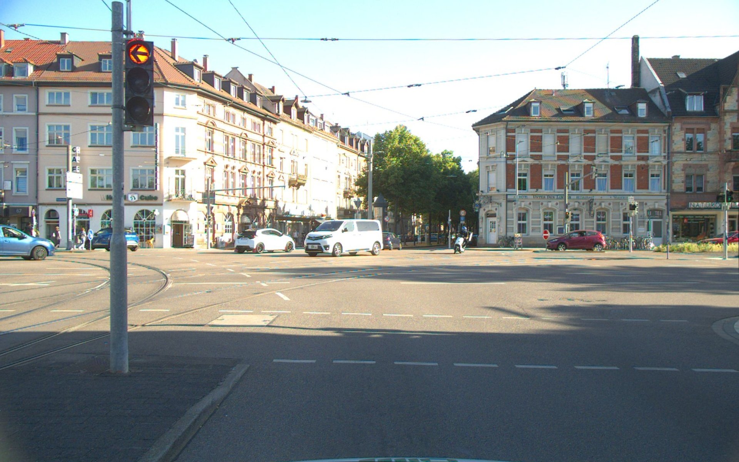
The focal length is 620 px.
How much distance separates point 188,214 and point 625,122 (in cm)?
4132

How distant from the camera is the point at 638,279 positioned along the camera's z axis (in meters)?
18.5

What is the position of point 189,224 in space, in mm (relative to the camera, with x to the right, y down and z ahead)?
(-17548, -233, 58472)

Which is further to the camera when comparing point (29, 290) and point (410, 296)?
point (29, 290)

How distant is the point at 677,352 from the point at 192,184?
181 ft

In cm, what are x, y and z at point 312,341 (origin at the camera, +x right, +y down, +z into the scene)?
(-84, 144, 824)

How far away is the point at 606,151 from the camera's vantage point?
58.2 meters

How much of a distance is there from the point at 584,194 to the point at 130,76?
5626 cm

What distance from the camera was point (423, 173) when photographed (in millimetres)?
69759

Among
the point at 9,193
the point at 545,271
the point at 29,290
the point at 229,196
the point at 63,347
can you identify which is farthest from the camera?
the point at 229,196

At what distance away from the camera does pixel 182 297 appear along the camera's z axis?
41.6ft

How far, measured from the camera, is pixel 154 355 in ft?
23.3

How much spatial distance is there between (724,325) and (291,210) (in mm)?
70044

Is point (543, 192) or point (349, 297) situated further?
point (543, 192)

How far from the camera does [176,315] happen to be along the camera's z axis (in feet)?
33.3

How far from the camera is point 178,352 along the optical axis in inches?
284

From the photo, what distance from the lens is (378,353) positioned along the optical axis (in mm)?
7463

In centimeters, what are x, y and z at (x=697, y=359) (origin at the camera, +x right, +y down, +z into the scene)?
(393, 154, 760)

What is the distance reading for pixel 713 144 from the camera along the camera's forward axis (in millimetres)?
58273

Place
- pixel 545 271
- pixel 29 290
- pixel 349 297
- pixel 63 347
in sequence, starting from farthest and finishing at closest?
pixel 545 271
pixel 29 290
pixel 349 297
pixel 63 347

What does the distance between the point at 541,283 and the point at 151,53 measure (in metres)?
13.2

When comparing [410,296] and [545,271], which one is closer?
[410,296]

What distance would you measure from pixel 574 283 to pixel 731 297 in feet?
12.8
